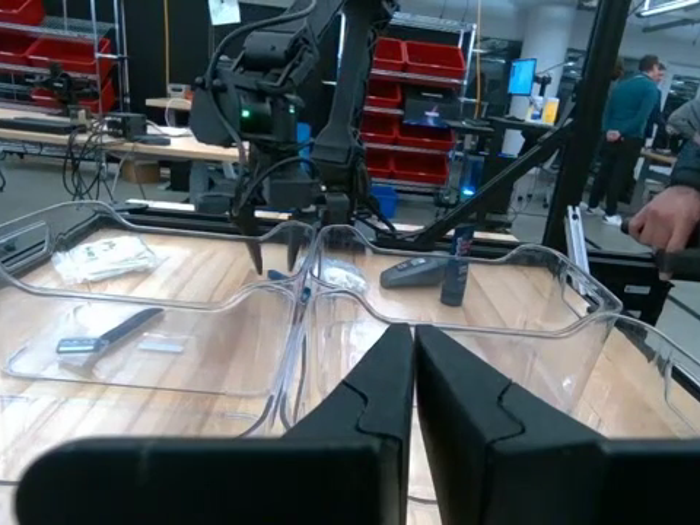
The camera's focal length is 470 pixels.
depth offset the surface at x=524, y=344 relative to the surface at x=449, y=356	0.263 metres
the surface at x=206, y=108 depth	0.488 metres
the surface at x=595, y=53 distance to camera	0.678 metres
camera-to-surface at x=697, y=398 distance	0.436 metres
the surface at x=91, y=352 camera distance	0.398 metres
